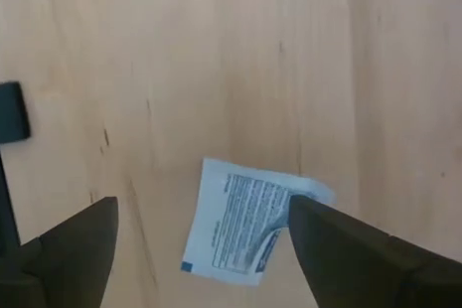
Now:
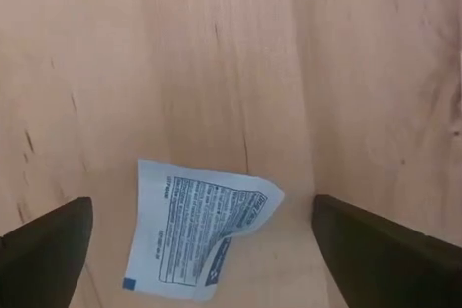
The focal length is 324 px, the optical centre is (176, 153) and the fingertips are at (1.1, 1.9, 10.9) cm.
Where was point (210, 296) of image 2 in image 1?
[257, 282]
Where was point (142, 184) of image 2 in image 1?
[204, 179]
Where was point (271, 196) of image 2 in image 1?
[322, 196]
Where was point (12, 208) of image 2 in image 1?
[85, 193]
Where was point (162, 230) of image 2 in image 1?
[219, 220]
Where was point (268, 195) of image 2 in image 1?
[320, 195]
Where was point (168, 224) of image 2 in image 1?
[226, 215]
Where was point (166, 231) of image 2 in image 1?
[223, 221]
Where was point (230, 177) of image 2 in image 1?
[285, 177]
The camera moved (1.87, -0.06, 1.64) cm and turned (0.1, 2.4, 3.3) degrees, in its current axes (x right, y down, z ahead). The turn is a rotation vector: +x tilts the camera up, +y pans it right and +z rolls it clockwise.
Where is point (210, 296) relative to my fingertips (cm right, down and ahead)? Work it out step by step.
In image 1: (257, 282)
Lens distortion: small
Without the rotation = (257, 282) rotated by (-0.1, -2.4, -3.3) degrees = (250, 277)
Parallax in x = 250 − 210 = 40 px
Pixels from centre = 250 − 176 = 74 px
Depth = (focal length × move right − pixels from centre × move ahead) ÷ parallax = (324 × 1.87 − 74 × 1.64) ÷ 40 = (605.88 − 121.36) ÷ 40 = 484.52 ÷ 40 = 12.1 cm
Right of the camera = (x − centre x) × depth ÷ focal length = (210 − 176) × 12.1 ÷ 324 = 1.3 cm
Down from the camera = (y − centre y) × depth ÷ focal length = (296 − 153) × 12.1 ÷ 324 = 5.3 cm
Offset = (right, down, depth) − fingertips = (1.3, 5.3, 12.1) − (1.1, 1.9, 10.9) = (0.2, 3.4, 1.2) cm
Would closing now pinch that exact spot? no
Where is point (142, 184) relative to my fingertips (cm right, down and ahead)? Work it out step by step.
In image 1: (204, 179)
Lens distortion: small
Without the rotation = (204, 179) rotated by (-0.1, -2.4, -3.3) degrees = (192, 178)
Parallax in x = 192 − 142 = 50 px
Pixels from centre = 192 − 176 = 16 px
Depth = (focal length × move right − pixels from centre × move ahead) ÷ parallax = (324 × 1.87 − 16 × 1.64) ÷ 50 = (605.88 − 26.24) ÷ 50 = 579.64 ÷ 50 = 11.6 cm
Right of the camera = (x − centre x) × depth ÷ focal length = (142 − 176) × 11.6 ÷ 324 = -1.2 cm
Down from the camera = (y − centre y) × depth ÷ focal length = (184 − 153) × 11.6 ÷ 324 = 1.1 cm
Offset = (right, down, depth) − fingertips = (-1.2, 1.1, 11.6) − (1.1, 1.9, 10.9) = (-2.3, -0.8, 0.7) cm
Would closing now pinch that exact spot? maybe
